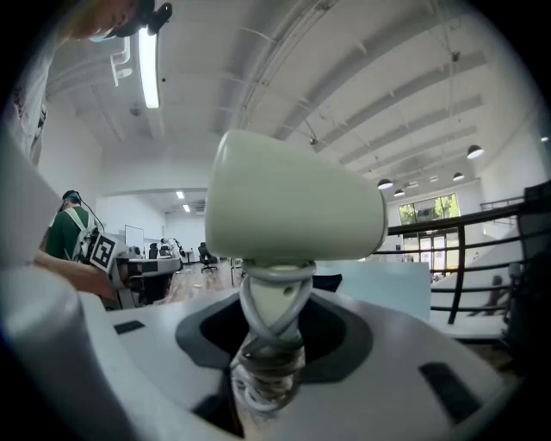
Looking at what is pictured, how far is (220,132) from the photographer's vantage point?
259.6 cm

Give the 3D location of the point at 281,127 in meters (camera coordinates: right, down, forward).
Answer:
(0.136, -2.460, 2.943)

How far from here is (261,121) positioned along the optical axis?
2.622m

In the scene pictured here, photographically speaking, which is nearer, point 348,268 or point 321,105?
point 348,268

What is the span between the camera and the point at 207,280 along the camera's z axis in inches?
135.66

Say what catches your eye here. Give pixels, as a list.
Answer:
- hair dryer (293,203)

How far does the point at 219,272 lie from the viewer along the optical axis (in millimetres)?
4265

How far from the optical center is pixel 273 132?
10.053ft

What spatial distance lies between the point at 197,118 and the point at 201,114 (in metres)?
0.149

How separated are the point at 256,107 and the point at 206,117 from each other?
1.123m

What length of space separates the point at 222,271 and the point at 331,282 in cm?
456.5

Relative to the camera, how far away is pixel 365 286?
607mm

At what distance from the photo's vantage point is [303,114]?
2.442 metres

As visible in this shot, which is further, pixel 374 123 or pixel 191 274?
pixel 191 274

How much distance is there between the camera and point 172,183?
2.020m

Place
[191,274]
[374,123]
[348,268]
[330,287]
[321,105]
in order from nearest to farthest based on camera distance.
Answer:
[330,287]
[348,268]
[321,105]
[374,123]
[191,274]

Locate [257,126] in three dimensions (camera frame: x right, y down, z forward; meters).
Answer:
(-0.460, -2.346, 2.726)

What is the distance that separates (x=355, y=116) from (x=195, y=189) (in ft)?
14.365
